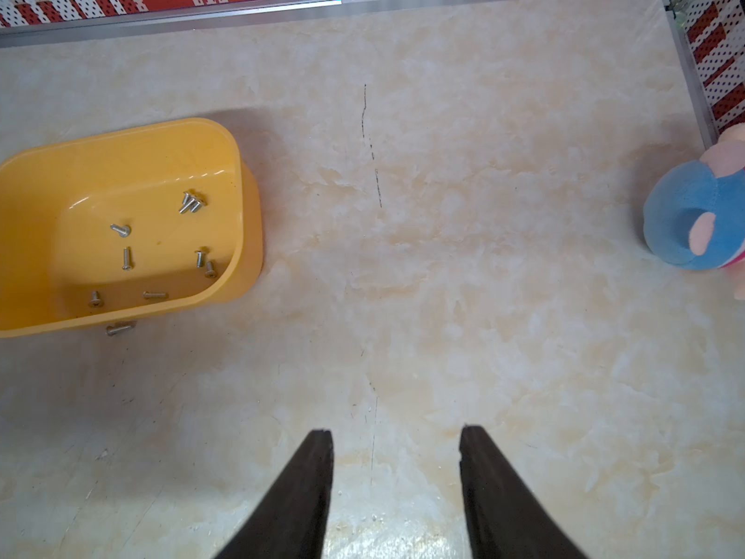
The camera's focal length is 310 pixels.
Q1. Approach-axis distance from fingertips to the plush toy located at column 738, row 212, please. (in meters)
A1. around 0.175 m

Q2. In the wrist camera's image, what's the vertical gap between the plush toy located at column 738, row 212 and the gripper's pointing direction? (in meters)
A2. up 0.021 m

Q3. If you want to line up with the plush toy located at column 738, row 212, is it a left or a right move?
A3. right

